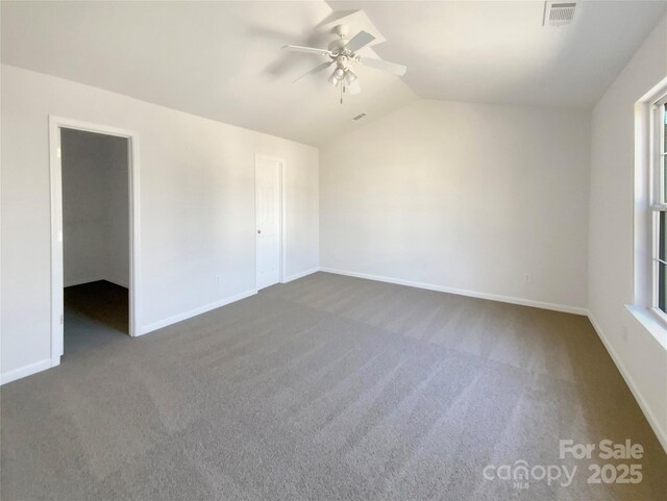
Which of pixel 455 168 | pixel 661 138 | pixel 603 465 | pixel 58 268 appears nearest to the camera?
pixel 603 465

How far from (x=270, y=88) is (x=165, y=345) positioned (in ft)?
10.3

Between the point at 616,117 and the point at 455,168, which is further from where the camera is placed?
the point at 455,168

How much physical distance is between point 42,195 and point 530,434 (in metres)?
4.21

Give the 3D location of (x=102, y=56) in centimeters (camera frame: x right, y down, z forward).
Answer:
(-191, -161, 255)

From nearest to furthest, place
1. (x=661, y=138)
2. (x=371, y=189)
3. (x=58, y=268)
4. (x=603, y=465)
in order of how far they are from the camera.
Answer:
(x=603, y=465) → (x=661, y=138) → (x=58, y=268) → (x=371, y=189)

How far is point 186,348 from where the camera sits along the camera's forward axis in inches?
125

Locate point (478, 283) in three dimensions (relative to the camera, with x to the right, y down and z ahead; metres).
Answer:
(2.32, 0.53, 4.91)

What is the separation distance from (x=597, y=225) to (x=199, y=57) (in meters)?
4.61

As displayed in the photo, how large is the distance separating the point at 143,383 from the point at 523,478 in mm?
2761

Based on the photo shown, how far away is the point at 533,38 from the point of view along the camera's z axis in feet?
7.93

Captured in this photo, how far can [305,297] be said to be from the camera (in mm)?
4898

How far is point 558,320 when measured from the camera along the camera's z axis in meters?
3.99

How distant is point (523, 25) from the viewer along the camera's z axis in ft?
7.53

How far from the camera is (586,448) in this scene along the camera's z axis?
1.88m

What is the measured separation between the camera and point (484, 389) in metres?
2.51

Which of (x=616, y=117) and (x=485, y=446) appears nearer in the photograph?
(x=485, y=446)

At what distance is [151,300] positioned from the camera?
11.7ft

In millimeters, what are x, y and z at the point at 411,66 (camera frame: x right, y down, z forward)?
(906, -2152, 3592)

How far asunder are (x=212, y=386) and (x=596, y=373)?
3315mm

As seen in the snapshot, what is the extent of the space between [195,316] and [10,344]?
5.65 feet

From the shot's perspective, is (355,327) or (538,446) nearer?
(538,446)

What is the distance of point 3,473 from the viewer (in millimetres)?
1683
